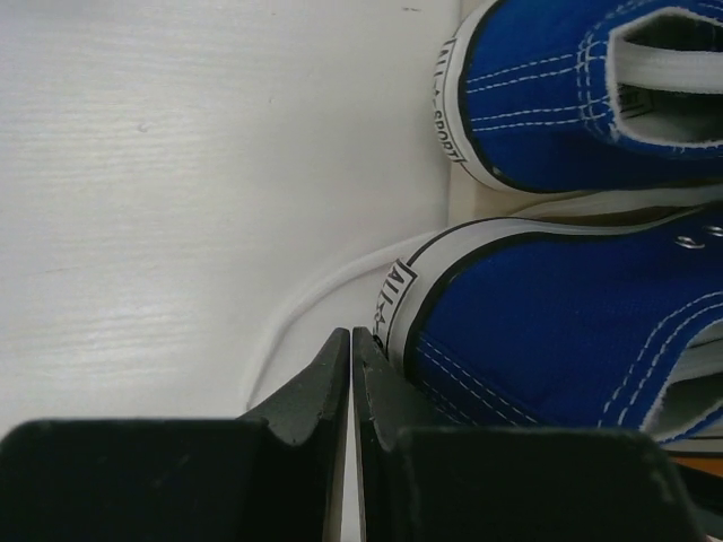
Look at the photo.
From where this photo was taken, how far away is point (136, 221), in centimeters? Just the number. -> 17.9
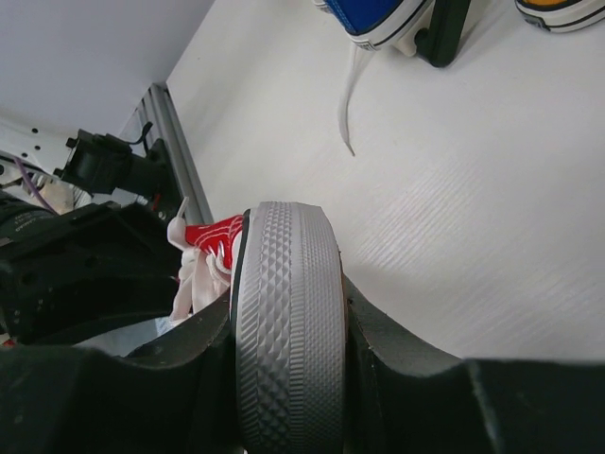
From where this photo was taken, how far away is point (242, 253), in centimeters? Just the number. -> 9.9
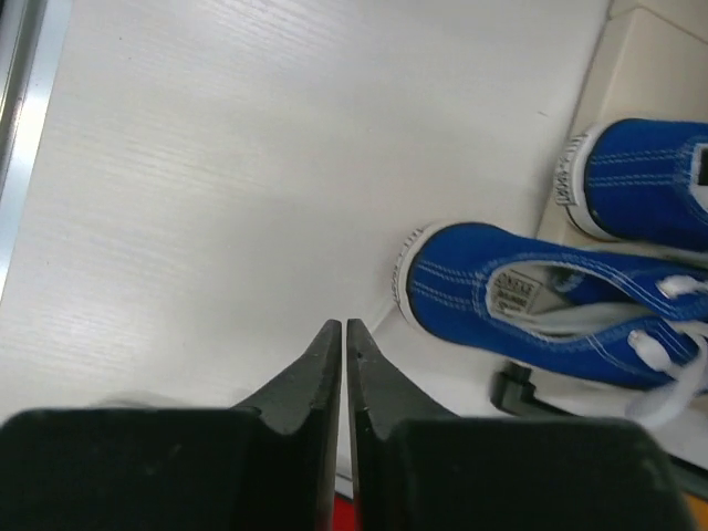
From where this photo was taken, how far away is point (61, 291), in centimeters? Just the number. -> 23.5
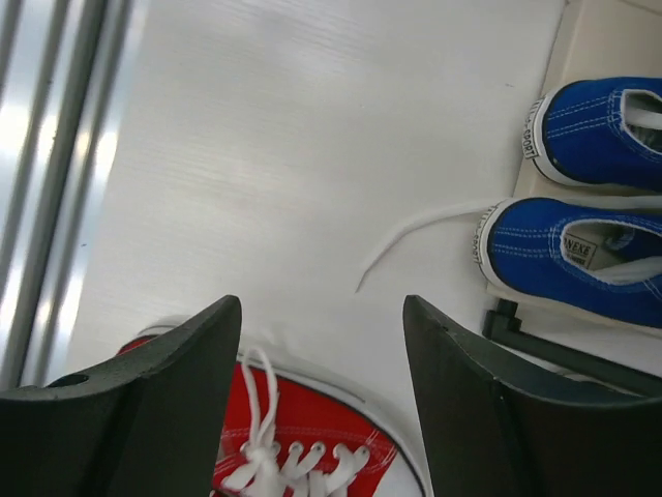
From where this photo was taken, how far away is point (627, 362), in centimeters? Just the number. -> 33.3
